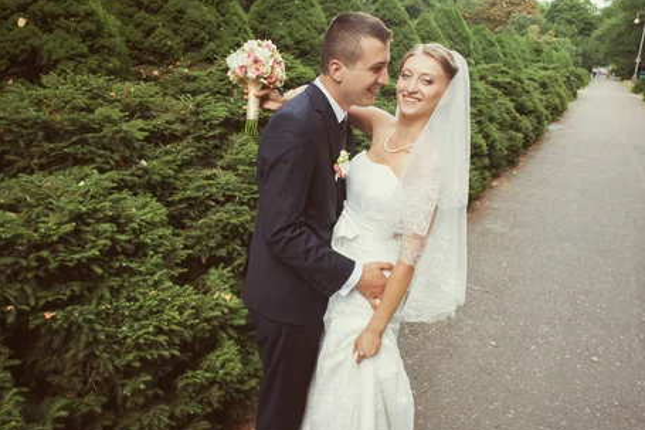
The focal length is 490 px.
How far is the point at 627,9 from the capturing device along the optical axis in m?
53.9

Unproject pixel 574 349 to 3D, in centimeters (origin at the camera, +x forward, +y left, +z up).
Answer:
(463, -242, -129)

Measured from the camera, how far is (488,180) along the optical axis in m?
9.12

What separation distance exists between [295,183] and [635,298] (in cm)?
530

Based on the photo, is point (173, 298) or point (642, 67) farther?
point (642, 67)

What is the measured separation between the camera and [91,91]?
3937 mm

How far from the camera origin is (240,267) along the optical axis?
3.56 m

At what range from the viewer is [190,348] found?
119 inches

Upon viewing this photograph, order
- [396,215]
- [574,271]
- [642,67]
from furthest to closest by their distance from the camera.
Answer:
1. [642,67]
2. [574,271]
3. [396,215]

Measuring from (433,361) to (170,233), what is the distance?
260 cm

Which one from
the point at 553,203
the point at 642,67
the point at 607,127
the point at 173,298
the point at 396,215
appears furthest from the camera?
the point at 642,67

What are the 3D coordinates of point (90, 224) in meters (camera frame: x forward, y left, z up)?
(2.68, 1.26, -0.05)

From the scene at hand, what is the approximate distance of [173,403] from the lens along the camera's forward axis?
2.78 meters

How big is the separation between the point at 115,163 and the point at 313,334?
77.3 inches

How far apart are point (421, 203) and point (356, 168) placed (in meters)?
0.47

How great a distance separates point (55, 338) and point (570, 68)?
41796 mm

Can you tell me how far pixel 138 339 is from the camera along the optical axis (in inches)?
99.9

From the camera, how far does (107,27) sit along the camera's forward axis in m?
5.13

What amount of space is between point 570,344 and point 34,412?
4.47 metres

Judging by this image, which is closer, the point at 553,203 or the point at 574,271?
the point at 574,271

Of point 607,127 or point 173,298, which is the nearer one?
point 173,298

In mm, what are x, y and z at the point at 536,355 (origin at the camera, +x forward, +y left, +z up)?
(4517, -1997, -1307)

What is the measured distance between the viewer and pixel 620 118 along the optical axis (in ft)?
71.6
